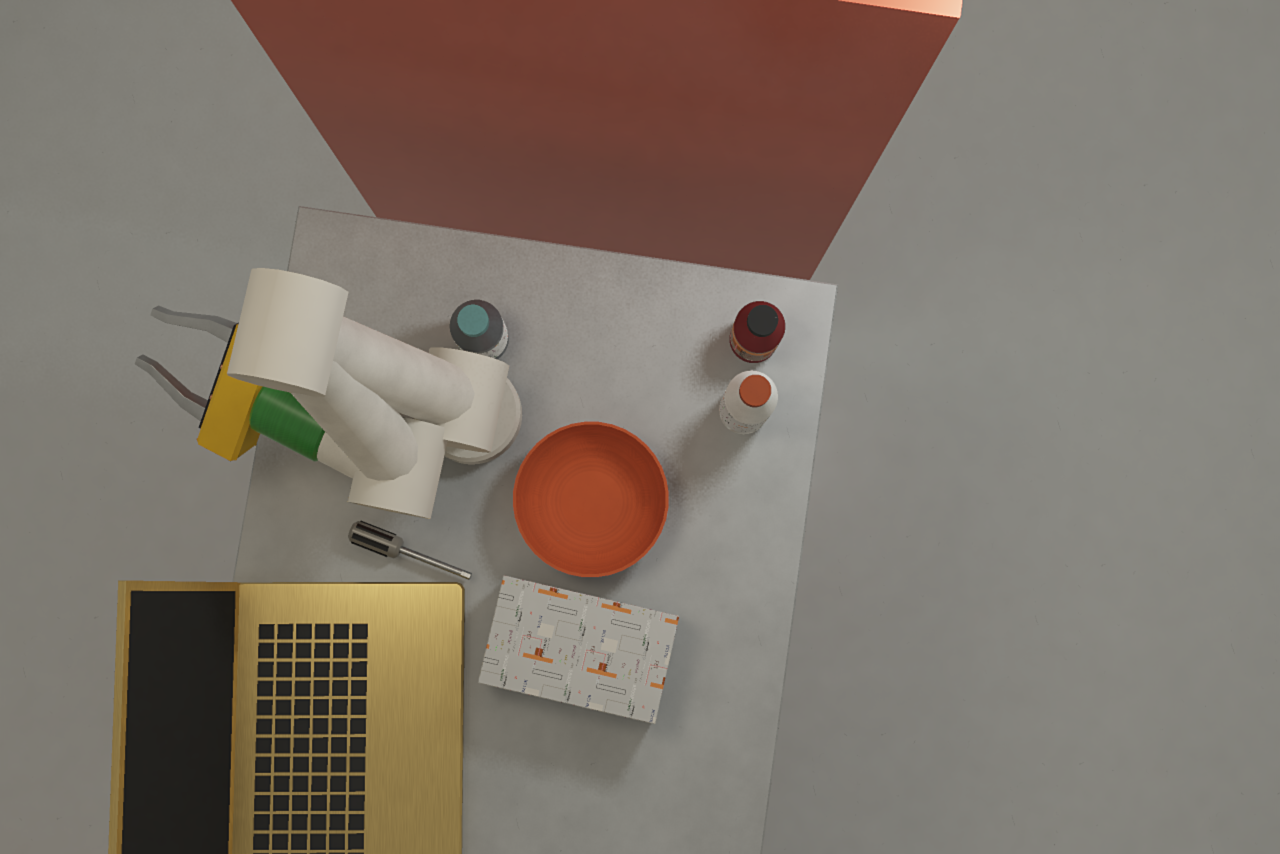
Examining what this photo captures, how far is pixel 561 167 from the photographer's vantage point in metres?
1.671

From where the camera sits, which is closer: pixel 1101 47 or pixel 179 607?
pixel 179 607

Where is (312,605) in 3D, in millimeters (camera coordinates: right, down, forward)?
(-335, 182, 1530)

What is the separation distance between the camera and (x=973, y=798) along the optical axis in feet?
7.969

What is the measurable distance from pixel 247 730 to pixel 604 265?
0.602 m

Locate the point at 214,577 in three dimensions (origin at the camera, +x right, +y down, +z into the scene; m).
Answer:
(-0.699, 0.247, 2.460)

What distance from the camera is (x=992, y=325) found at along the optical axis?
2.516 metres

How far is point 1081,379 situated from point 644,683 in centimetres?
131.3

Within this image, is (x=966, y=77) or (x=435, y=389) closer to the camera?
(x=435, y=389)

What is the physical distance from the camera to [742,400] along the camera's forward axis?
1.422 m

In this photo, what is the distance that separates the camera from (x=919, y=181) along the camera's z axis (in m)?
2.543

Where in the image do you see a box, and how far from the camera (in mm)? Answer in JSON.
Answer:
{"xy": [578, 649], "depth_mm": 1474}

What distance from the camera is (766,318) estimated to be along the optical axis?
57.68 inches

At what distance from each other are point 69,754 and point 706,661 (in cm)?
136.4

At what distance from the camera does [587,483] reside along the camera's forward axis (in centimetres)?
155.4

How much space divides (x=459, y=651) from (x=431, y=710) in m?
0.065

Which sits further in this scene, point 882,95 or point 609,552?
point 609,552

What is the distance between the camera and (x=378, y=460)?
133.9cm
